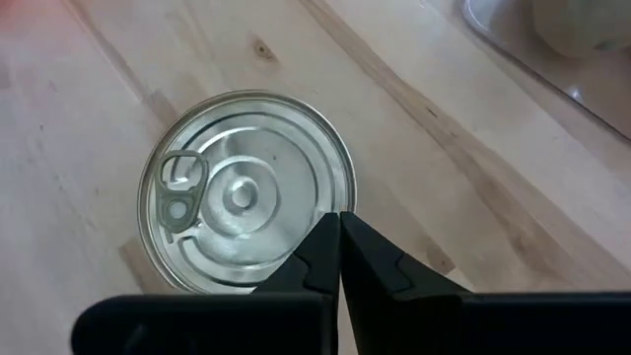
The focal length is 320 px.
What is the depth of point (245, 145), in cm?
13.4
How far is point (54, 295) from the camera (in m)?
0.165
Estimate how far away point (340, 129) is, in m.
0.171
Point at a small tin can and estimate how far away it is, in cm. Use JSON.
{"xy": [248, 173], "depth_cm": 13.3}
